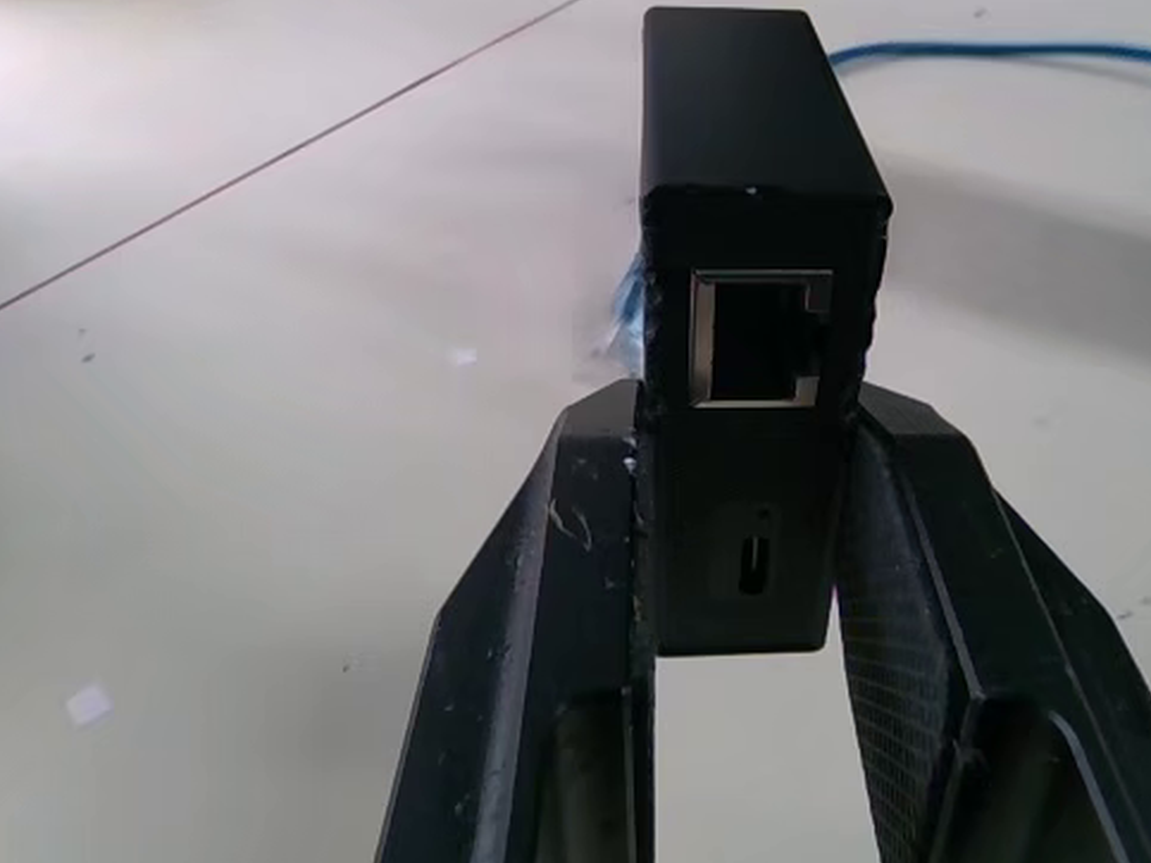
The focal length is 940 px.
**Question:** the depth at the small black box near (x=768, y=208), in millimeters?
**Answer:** 77 millimeters

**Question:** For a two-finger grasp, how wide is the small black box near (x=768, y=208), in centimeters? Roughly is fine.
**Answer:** 2 centimeters

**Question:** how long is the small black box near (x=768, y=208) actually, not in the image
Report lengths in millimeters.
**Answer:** 70 millimeters

